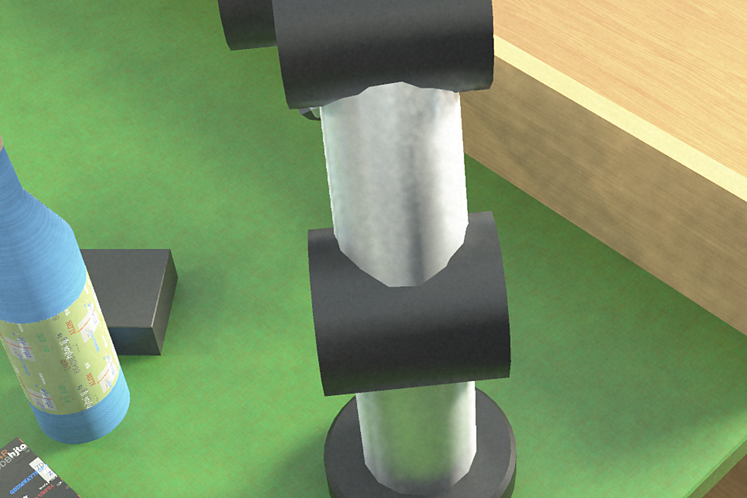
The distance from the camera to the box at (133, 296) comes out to 106.8 cm.
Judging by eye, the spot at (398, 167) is 74.4 cm from the camera.
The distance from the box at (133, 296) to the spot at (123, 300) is 0.9 cm.
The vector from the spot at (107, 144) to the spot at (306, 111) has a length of 32.0 cm.
